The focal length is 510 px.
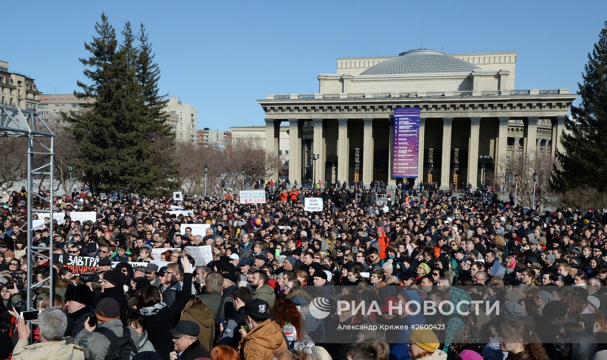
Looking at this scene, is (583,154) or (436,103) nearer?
(583,154)

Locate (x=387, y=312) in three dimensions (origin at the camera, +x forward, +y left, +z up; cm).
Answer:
(639, -105, -166)

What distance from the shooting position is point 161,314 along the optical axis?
606 cm

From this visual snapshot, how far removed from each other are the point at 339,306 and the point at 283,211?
58.4ft

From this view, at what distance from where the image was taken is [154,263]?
10564mm

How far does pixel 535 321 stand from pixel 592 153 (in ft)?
127

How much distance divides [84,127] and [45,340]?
37372mm

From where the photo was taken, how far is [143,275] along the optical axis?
29.8 ft

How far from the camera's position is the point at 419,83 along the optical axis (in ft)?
223

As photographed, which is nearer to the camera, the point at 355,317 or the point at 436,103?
the point at 355,317

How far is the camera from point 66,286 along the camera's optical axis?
27.5 ft

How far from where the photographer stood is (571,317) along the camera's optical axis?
5.78m

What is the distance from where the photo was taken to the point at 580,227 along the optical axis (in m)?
16.9

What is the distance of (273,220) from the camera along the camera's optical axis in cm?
1957

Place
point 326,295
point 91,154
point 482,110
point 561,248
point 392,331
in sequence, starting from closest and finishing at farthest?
point 392,331 < point 326,295 < point 561,248 < point 91,154 < point 482,110

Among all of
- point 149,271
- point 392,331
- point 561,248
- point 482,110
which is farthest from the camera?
point 482,110

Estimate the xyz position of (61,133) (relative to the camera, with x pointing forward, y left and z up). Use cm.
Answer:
(4963, 2336, 445)

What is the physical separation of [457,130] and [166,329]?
6415 centimetres

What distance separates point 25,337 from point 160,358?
154 centimetres

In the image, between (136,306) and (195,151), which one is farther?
(195,151)

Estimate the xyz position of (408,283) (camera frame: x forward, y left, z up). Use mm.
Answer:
(7969, -1629, -1616)

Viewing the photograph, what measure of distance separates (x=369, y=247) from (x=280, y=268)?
272cm

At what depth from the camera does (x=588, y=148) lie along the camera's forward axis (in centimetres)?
3914
